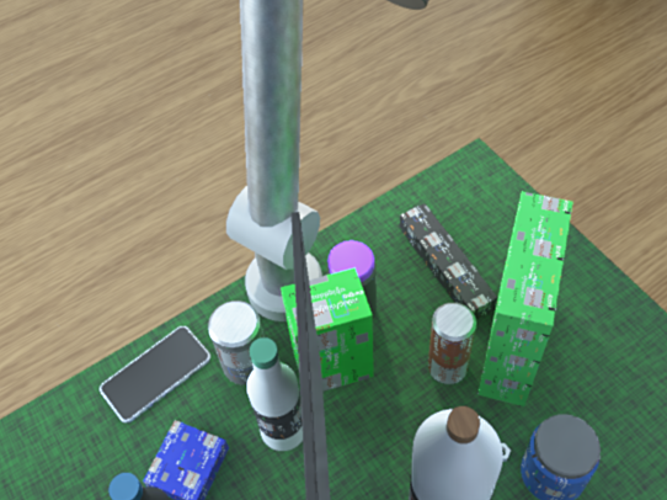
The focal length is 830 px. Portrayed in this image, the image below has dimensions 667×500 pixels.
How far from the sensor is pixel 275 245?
40.77 inches

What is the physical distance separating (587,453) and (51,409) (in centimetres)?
69.5

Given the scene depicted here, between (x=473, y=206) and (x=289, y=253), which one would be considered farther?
(x=473, y=206)

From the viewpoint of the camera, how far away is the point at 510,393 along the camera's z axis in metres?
1.083

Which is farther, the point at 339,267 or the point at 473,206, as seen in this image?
the point at 473,206

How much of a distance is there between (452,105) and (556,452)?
67.61 inches

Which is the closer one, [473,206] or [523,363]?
[523,363]

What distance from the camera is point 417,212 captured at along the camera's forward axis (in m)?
1.238

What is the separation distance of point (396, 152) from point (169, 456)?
1545 mm

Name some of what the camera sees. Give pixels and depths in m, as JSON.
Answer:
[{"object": "box", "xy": [187, 464], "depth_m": 1.052}, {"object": "phone", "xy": [154, 373], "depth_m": 1.145}, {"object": "can", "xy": [235, 338], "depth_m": 1.041}]

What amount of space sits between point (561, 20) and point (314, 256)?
6.015 feet

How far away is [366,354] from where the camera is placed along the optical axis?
1.072m

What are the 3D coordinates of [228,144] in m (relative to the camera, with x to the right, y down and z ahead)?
(-0.320, -0.319, 2.495)

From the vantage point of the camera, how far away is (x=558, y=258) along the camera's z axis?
96.1 cm

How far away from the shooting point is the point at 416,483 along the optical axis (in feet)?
2.835

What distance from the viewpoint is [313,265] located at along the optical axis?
1.197 meters

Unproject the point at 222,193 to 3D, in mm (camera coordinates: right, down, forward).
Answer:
(-324, -163, 2394)

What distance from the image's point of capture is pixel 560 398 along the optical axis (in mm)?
1108
